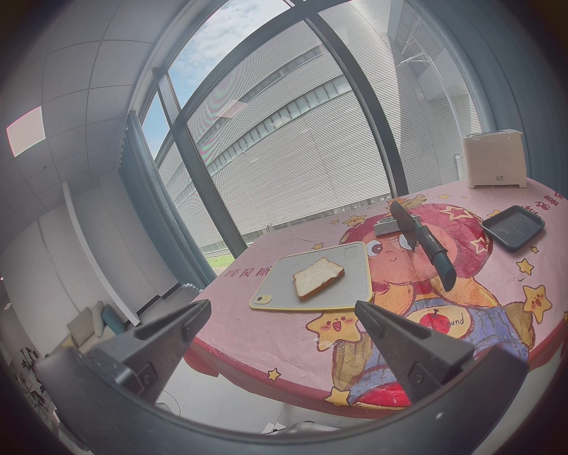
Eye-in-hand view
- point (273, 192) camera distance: 112.3 cm.
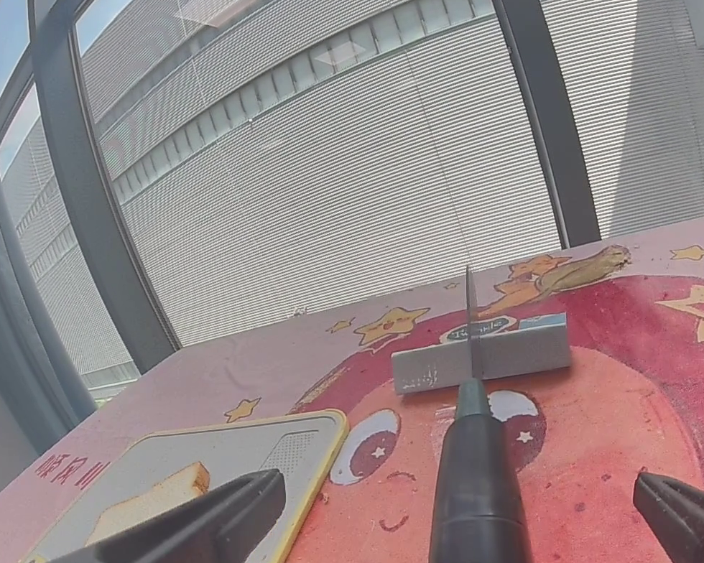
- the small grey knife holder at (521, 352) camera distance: 18.7 cm.
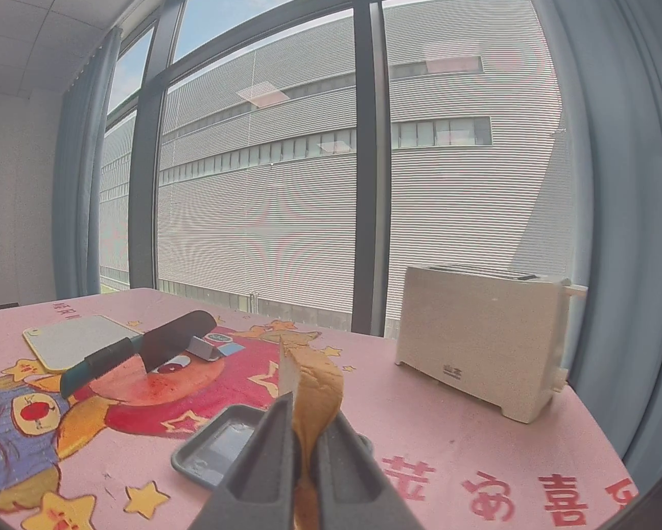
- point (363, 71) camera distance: 71.0 cm.
